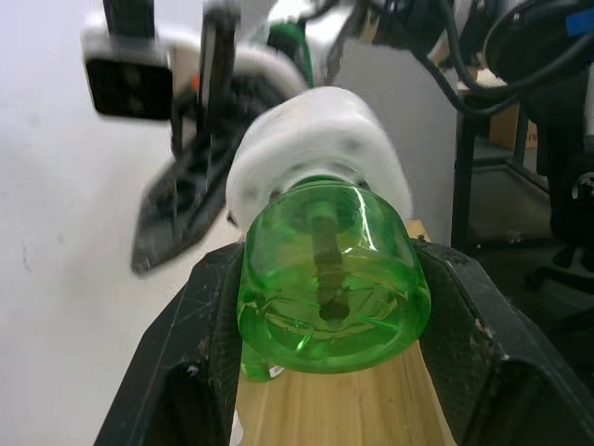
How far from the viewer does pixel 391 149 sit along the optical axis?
0.11 meters

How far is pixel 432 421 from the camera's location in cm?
26.7

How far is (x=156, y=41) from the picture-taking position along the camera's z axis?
0.17 m

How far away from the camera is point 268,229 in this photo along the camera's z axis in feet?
0.28

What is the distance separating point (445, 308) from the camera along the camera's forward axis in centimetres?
7.2

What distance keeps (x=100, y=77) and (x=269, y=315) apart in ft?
0.52

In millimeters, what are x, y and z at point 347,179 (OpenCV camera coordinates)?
(15, -12, 105)

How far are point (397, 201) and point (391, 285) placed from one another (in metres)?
0.04

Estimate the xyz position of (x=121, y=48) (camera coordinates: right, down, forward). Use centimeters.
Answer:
(-7.9, -7.9, 16.6)

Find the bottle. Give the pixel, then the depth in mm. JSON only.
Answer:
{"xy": [329, 280], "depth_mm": 72}

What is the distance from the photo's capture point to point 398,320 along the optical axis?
0.250 ft

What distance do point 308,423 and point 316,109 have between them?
26.0 centimetres

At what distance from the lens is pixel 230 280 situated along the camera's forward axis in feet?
0.26

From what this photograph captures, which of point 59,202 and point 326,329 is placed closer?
point 326,329

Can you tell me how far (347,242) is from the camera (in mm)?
74

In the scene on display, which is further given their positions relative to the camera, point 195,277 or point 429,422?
point 429,422

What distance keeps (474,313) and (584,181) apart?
40.31 inches

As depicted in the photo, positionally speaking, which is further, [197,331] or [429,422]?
[429,422]
